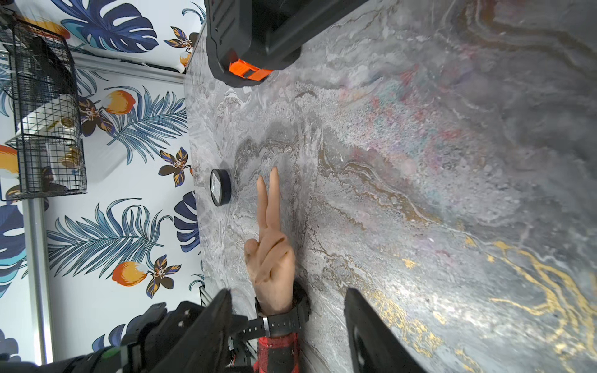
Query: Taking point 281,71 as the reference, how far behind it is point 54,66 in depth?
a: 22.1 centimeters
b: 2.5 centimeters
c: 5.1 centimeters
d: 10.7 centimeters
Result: a: 22.1 centimeters
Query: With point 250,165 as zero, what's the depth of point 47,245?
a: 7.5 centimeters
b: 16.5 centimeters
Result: b: 16.5 centimeters
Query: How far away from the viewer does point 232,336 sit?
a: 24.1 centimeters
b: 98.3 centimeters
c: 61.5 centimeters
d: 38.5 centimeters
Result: a: 24.1 centimeters
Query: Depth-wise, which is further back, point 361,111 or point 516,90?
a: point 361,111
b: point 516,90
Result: a: point 361,111
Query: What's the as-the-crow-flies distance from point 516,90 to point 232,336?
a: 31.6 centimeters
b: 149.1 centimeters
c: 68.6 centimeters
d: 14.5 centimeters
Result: a: 31.6 centimeters
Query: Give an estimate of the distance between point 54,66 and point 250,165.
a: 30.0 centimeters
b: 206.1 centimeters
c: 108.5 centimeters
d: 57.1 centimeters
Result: d: 57.1 centimeters
